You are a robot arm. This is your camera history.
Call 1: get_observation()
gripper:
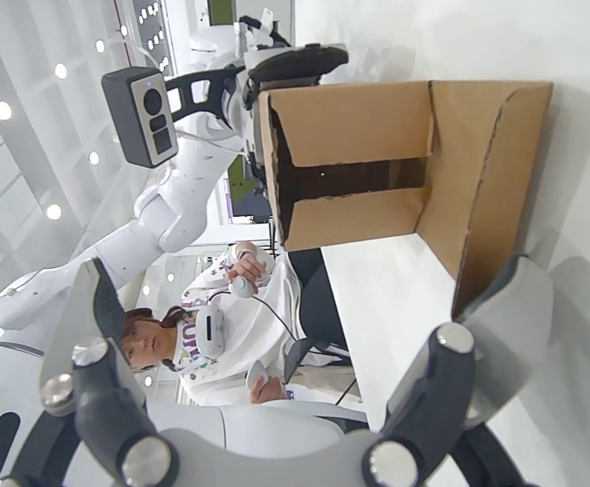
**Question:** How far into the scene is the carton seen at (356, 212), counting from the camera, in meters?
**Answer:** 0.17 metres

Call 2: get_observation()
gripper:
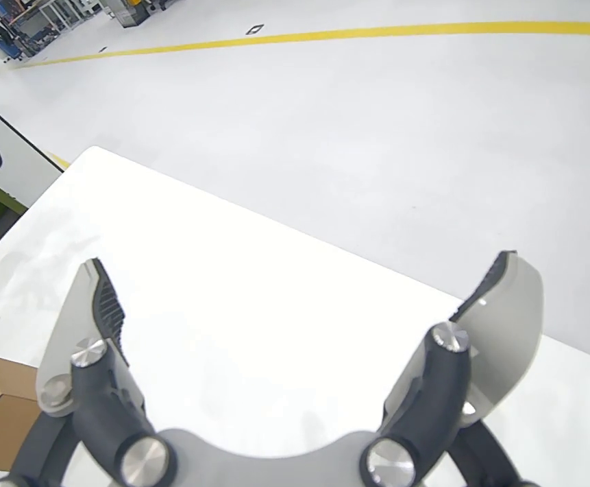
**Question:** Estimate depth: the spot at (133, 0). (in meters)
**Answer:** 2.91 metres

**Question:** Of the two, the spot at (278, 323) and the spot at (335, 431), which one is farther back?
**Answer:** the spot at (278, 323)

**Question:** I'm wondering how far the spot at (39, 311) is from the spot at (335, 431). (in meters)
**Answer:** 0.47 metres

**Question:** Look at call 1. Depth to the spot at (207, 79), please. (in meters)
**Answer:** 0.27 metres

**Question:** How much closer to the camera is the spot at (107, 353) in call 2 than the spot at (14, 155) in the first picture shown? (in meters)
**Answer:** 4.16 metres

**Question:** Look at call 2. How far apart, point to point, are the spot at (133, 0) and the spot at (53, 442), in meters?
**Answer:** 4.02 metres

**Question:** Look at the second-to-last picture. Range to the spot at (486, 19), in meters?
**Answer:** 0.11 metres

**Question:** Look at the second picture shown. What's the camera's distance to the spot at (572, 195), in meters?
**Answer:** 0.81 metres

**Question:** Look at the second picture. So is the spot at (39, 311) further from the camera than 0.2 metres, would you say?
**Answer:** yep

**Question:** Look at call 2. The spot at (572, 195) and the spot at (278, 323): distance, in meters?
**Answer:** 0.91 metres

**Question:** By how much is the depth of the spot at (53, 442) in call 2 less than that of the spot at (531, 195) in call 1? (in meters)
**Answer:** 0.03 metres

